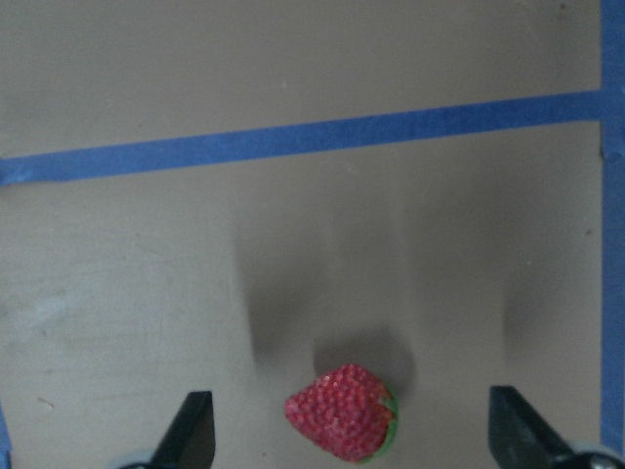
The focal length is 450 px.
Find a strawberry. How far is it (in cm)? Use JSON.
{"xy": [342, 426], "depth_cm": 14.9}
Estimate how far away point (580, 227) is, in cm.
16.8
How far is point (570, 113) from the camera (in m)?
0.16
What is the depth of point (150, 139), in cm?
15.4
